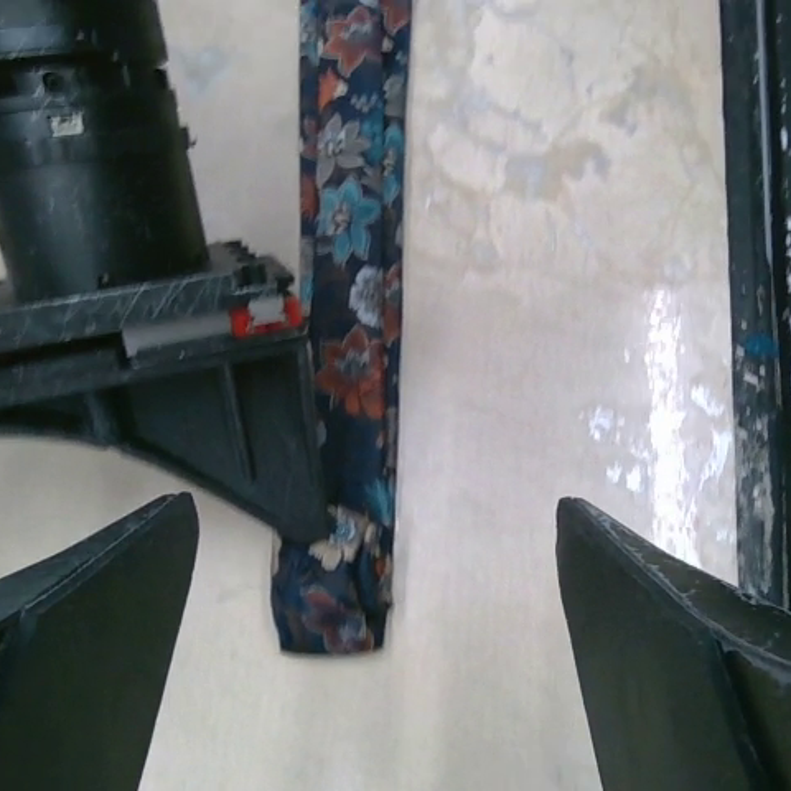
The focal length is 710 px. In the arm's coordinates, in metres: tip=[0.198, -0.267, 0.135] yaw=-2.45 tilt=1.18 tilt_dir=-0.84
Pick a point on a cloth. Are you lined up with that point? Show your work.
Cloth: at (330, 592)
Going straight down, the gripper lands at: (419, 576)
Offset right in the image ≈ -0.029 m
Offset up in the image ≈ -0.008 m
Image right, in the arm's axes = (cos(yaw), sin(yaw)) = (cos(-2.45), sin(-2.45)) = (-0.770, -0.638)
Image up, in the arm's axes = (-sin(yaw), cos(yaw)) = (0.638, -0.770)
Move = offset right * image right + offset up * image up = -0.029 * (-0.770, -0.638) + (-0.008) * (0.638, -0.770) = (0.017, 0.025) m
Target = tip + move = (0.198, -0.267) + (0.017, 0.025) = (0.215, -0.242) m
Distance to move = sqrt(0.017^2 + 0.025^2) = 0.030 m
Lined up (within 0.02 m)? 0.030 >= 0.02, so no
